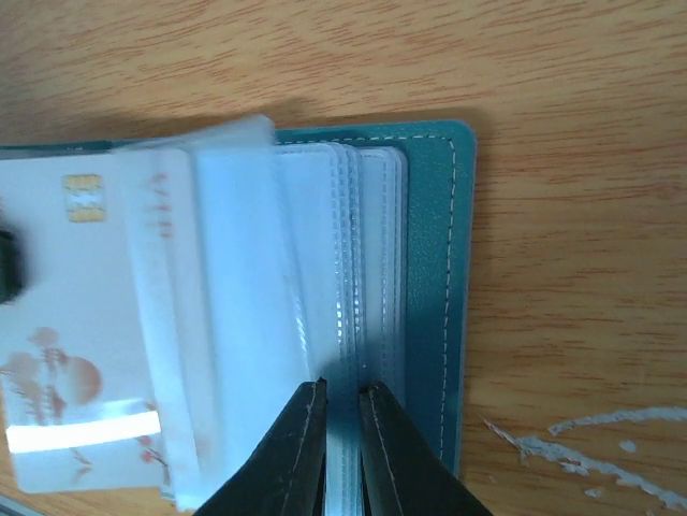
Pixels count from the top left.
In the real scene, the pale credit card located at (75, 324) and pixel (160, 276) are separated by 31mm, point to point.
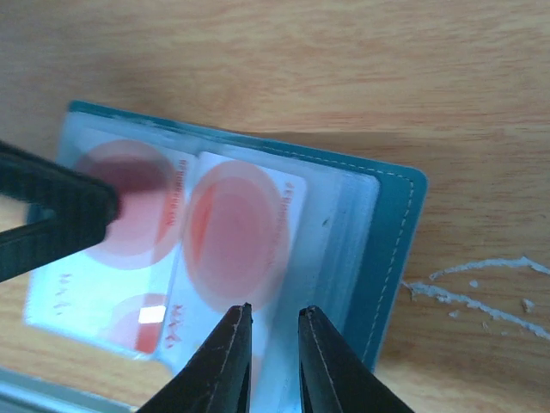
In the real scene, the card located at (236, 228) and pixel (477, 100) are separated by 91mm, point to point.
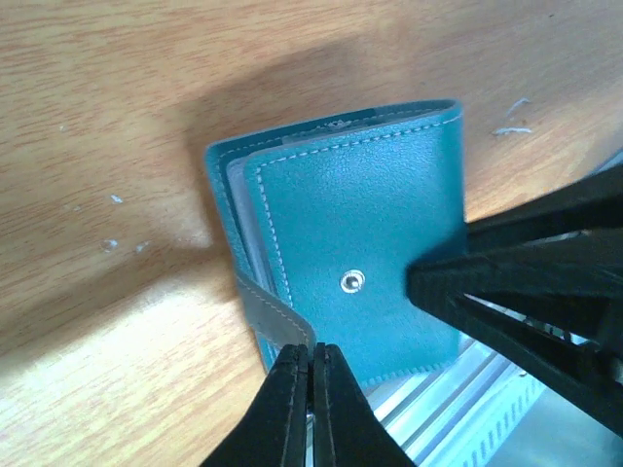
In the real scene, pixel (502, 34) and the grey snap strap located at (277, 323) are separated by 212mm, point to point.
